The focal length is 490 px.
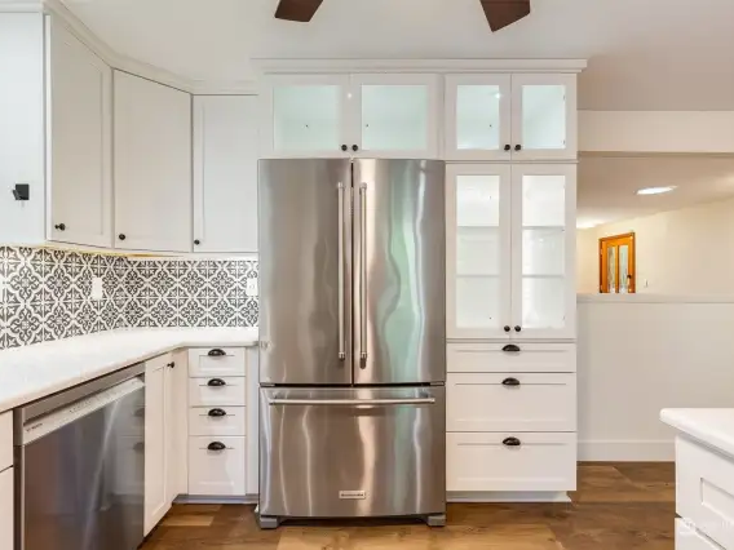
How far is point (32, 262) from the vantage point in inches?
90.3

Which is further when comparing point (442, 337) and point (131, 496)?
point (442, 337)

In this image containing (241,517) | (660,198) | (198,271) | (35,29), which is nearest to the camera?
(35,29)

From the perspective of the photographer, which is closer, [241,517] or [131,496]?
[131,496]

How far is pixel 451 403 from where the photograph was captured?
258cm

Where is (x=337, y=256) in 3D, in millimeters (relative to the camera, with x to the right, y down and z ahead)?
(-142, -91, 2404)

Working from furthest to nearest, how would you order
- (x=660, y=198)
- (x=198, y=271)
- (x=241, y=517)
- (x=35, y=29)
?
(x=660, y=198), (x=198, y=271), (x=241, y=517), (x=35, y=29)

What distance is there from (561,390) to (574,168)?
3.81ft

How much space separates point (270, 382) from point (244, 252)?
0.84 m

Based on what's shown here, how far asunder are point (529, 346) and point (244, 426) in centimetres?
154

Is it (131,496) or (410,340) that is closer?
(131,496)

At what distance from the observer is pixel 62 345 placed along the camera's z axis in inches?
91.5

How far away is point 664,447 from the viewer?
11.0 ft

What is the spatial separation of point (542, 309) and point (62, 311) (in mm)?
2492

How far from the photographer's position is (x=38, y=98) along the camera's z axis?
1.99m

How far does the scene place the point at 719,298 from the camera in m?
3.46

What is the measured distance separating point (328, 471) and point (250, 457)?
460 mm

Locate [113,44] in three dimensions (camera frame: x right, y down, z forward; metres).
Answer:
(-1.23, -1.12, 2.38)

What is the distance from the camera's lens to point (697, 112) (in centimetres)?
320

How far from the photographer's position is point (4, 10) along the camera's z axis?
78.3 inches

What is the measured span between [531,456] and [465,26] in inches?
84.0

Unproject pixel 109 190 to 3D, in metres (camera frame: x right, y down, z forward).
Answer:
(-1.29, -0.42, 2.45)

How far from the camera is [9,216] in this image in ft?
6.46
